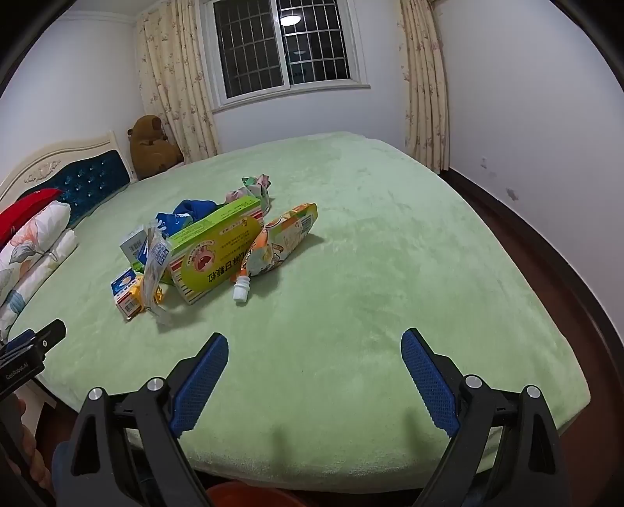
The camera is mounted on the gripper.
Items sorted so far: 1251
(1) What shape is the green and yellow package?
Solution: A rectangular box
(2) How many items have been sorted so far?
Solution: So far, 1251 items have been sorted.
(3) Tell me how far into the scene the green box near (x=217, y=250) sits, measured from the camera.
Solution: The camera is 271 millimetres from the green box near (x=217, y=250).
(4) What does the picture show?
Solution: A bedroom seen past two gripper fingers, with a pile of packaged items on a bed with a light green cover, pillows and a brown plush toy by the headboard, and a barred window behind.
